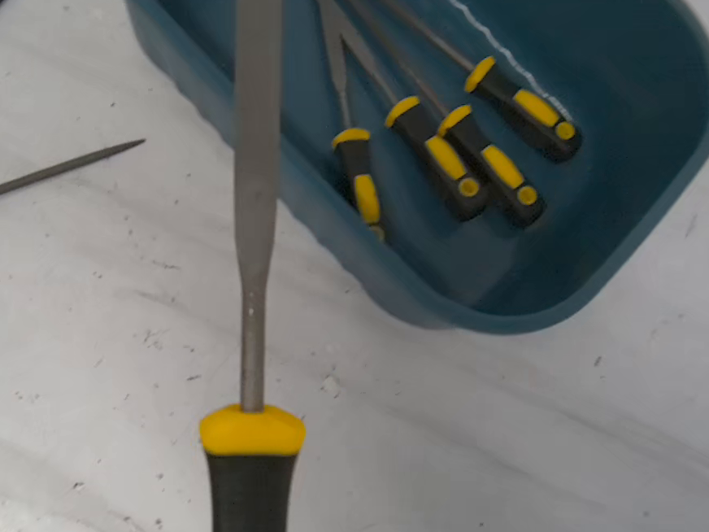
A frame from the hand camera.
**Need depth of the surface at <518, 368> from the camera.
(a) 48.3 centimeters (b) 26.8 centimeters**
b

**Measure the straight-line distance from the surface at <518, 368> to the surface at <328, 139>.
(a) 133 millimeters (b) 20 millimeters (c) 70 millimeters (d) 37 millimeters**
a

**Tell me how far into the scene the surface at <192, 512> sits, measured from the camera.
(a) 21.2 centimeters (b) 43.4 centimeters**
a

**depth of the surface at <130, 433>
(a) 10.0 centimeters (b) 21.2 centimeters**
b

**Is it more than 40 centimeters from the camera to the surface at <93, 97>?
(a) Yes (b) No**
b

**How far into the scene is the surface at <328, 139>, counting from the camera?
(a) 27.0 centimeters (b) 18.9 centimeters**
a

